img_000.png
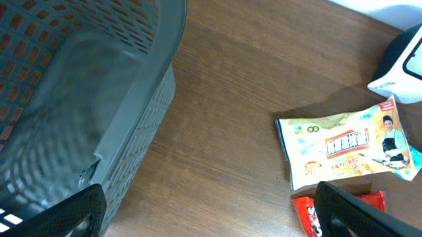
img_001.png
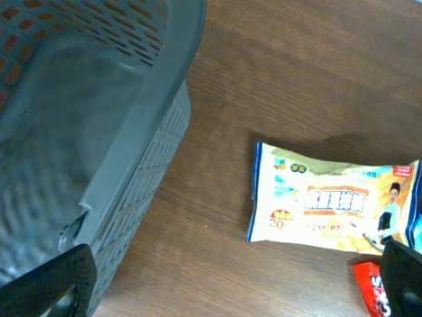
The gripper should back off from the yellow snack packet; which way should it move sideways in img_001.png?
Left.
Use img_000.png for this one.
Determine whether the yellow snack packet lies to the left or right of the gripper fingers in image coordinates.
Right.
